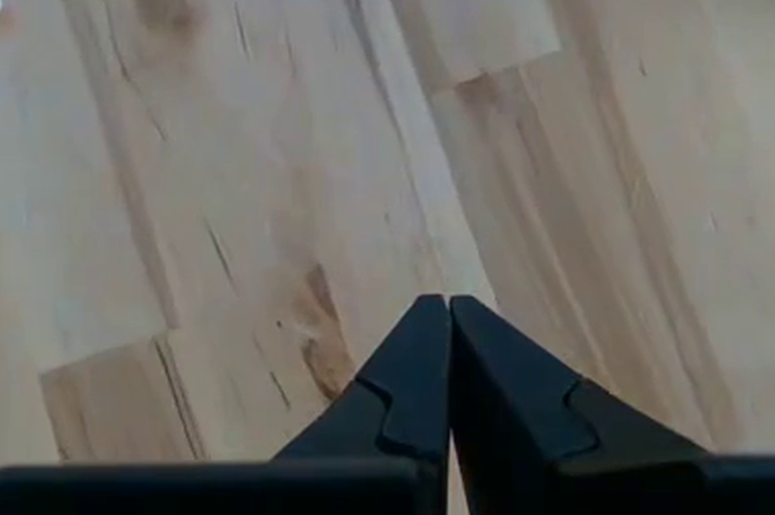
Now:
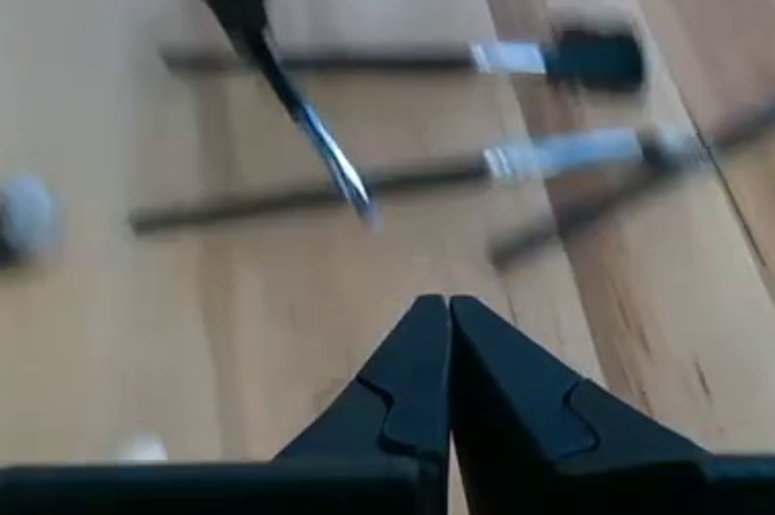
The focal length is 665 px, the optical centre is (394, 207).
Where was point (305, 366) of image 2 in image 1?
out of view
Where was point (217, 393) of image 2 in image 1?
out of view
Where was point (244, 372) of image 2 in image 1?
out of view
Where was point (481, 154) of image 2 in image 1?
out of view
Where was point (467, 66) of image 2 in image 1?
out of view
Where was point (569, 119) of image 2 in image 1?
out of view
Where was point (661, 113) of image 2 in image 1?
out of view
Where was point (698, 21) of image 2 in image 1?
out of view
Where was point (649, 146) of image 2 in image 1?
out of view
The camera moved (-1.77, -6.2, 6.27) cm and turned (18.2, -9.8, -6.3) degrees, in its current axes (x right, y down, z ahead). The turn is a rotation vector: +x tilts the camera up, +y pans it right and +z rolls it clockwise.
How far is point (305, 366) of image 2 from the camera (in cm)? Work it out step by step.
Same point in image 1: out of view, so can't triangulate
Depth by eye ≈ 16.9 cm
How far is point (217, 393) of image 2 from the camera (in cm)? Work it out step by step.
Same point in image 1: out of view, so can't triangulate
Depth by eye ≈ 16.9 cm
